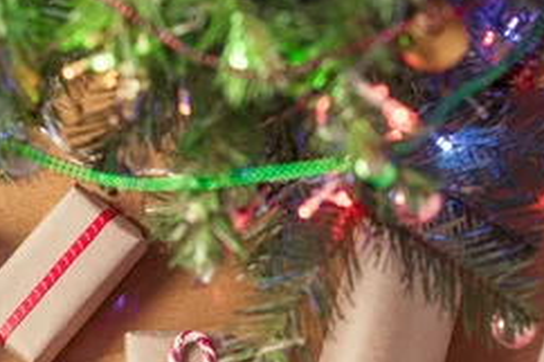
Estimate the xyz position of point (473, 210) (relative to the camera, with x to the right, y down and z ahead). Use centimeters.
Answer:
(17, 2, 94)

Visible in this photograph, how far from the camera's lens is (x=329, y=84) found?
2.52ft

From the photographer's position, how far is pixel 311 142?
2.92 ft

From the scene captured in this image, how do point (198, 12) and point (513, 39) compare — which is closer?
point (198, 12)

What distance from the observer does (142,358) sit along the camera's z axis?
125 cm

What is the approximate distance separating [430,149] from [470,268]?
0.11 meters

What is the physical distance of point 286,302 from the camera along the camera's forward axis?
884 millimetres

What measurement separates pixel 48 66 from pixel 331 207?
26 cm

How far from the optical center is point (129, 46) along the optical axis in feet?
2.25

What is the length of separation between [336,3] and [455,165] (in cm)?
31

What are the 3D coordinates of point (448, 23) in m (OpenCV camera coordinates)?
(0.11, -0.10, 0.71)

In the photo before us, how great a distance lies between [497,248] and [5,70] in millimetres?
422

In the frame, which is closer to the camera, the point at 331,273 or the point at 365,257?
the point at 331,273

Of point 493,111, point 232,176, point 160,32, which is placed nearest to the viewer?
point 160,32

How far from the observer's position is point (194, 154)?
84 cm

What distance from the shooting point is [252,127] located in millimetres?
851

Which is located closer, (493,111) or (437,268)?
(437,268)

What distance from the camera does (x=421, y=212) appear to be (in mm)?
758

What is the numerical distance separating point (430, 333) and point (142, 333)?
0.32 m

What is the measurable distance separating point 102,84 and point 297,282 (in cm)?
21

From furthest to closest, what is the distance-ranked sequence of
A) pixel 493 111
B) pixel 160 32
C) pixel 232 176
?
pixel 493 111 → pixel 232 176 → pixel 160 32

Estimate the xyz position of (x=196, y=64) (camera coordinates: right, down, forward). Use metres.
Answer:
(-0.05, -0.08, 0.78)

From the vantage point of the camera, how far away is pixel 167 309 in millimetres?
1337
